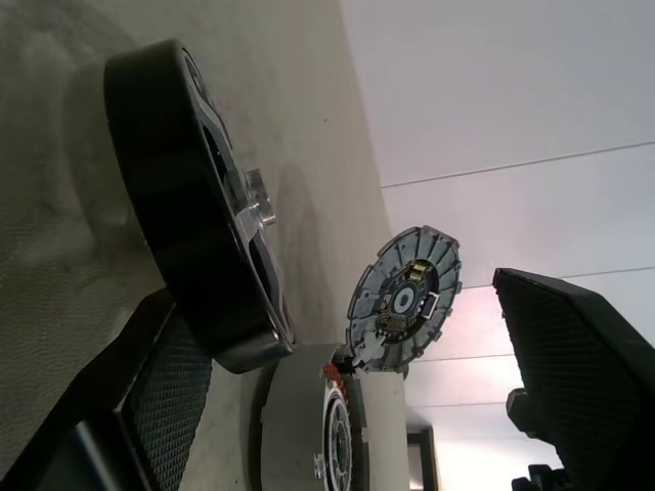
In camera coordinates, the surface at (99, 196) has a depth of 4 inches.
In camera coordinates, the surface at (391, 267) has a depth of 9 inches.
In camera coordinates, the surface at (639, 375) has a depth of 2 inches.
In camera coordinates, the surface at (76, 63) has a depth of 4 inches.
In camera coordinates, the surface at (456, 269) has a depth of 10 inches.
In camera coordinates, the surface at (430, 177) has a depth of 30 inches.
